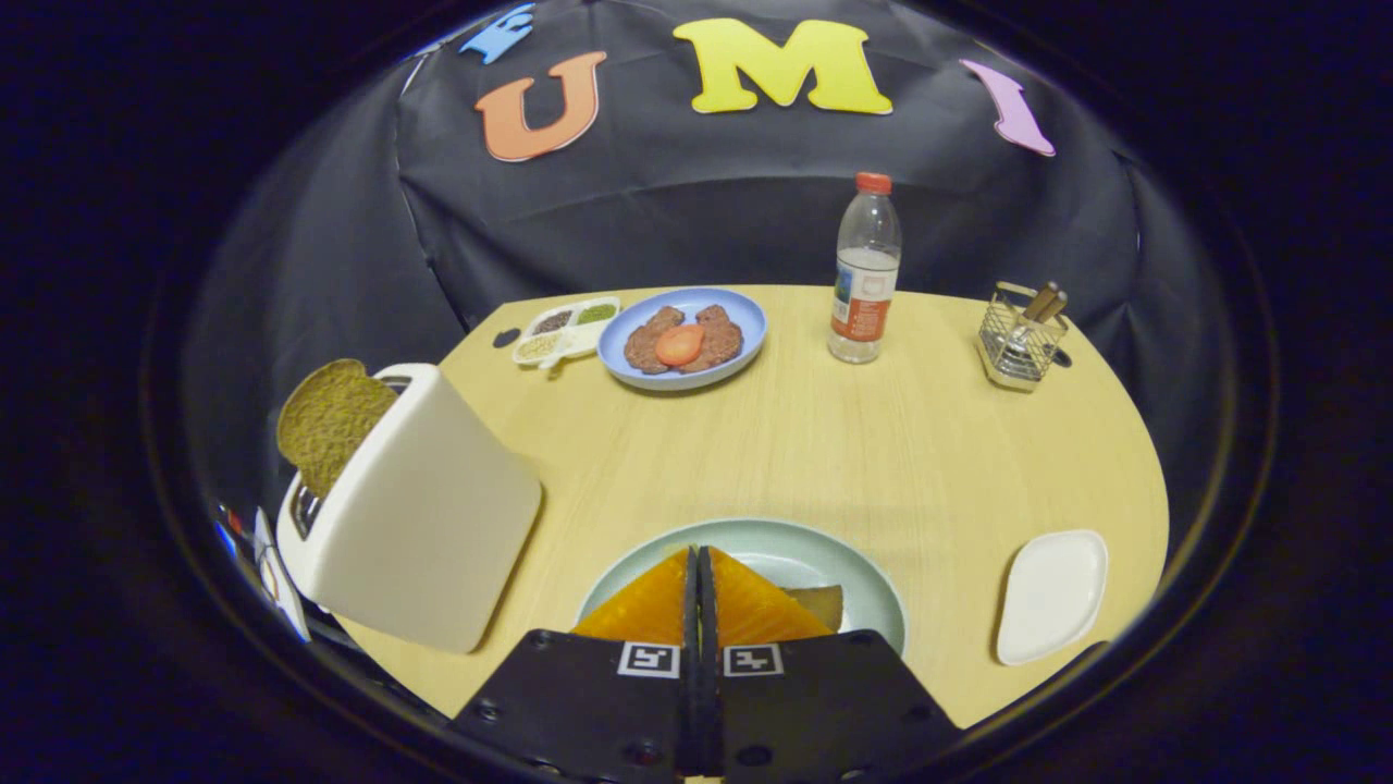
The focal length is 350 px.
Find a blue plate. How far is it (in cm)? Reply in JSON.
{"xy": [689, 301], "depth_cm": 49.0}
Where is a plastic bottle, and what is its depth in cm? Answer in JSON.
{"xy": [867, 237], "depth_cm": 26.5}
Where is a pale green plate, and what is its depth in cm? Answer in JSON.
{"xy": [800, 559], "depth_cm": 20.4}
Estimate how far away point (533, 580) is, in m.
0.214
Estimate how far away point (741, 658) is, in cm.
6.1
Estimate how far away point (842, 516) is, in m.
0.237
